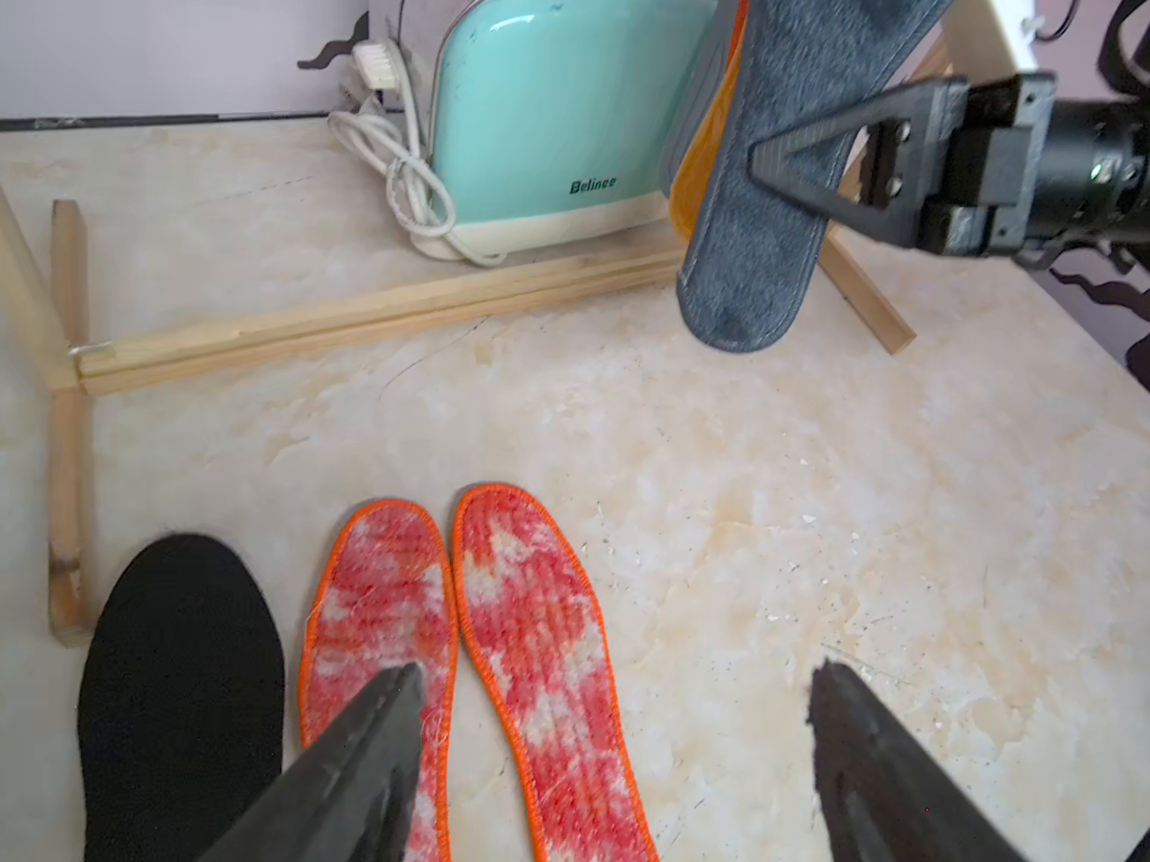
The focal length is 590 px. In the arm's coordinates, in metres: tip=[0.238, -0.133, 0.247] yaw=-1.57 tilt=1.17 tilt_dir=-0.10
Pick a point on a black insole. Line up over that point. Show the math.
Black insole: at (178, 706)
Going straight down, the gripper lands at: (489, 820)
Gap right in the image: about -0.143 m
Gap up in the image: about 0.036 m
Image right, in the arm's axes = (cos(yaw), sin(yaw)) = (cos(-1.57), sin(-1.57)) = (0.001, -1.000)
Image up, in the arm's axes = (-sin(yaw), cos(yaw)) = (1.000, 0.001)
Move = gap right * image right + gap up * image up = -0.143 * (0.001, -1.000) + 0.036 * (1.000, 0.001) = (0.036, 0.143) m
New position = tip + move = (0.238, -0.133) + (0.036, 0.143) = (0.274, 0.010) m
Length of the move = sqrt(0.036^2 + 0.143^2) = 0.147 m
Already lined up (within 0.02 m)? 0.147 >= 0.02, so no
